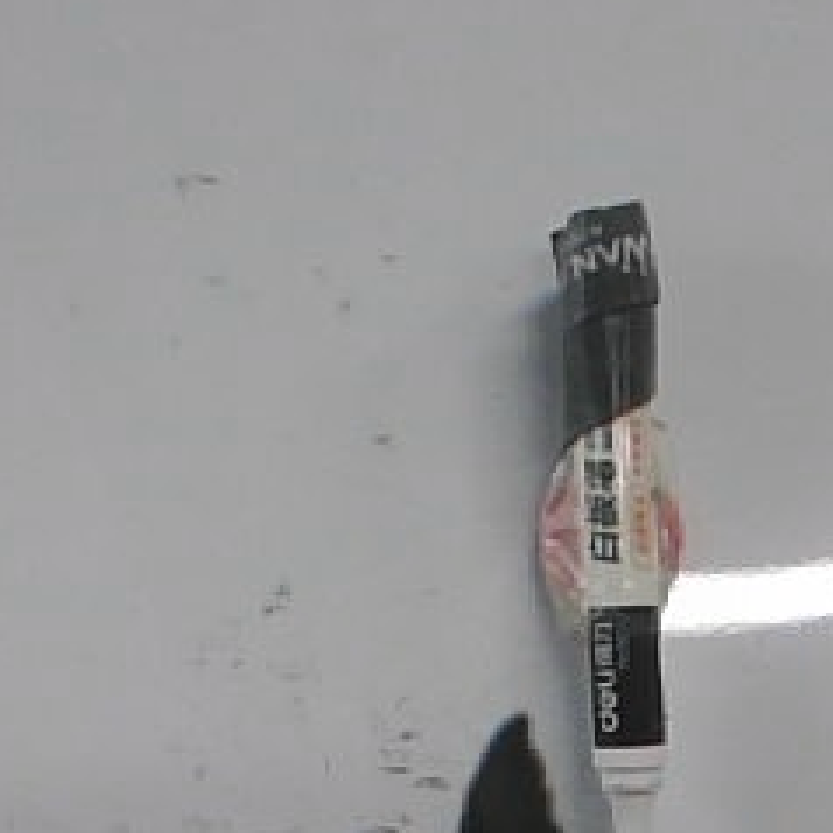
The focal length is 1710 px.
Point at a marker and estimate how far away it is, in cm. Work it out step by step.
Location: (607, 519)
Edge pixels: (612, 208), (612, 806)
Size in the image = 806 - 208 = 598 px
True size ≈ 11.7 cm
Depth = focal length · true size / size in the image = 1710 · 11.7 / 598 = 33.5 cm
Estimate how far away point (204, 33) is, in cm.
36.7
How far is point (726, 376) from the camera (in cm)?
35.9
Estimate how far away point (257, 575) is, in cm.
36.1
